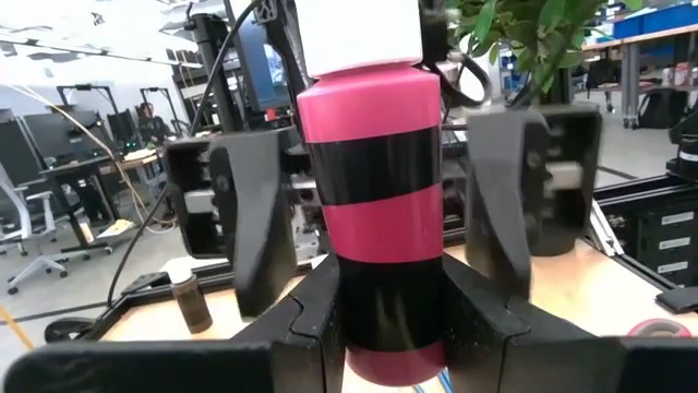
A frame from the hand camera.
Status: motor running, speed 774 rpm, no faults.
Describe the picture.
A gripper holds a pink bottle with black stripes and a white cap above a wooden table, with robot equipment, a leafy plant and desks in the background.

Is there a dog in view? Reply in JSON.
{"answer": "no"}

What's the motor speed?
The motor speed is 774 rpm.

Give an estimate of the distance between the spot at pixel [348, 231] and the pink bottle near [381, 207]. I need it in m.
~0.01 m

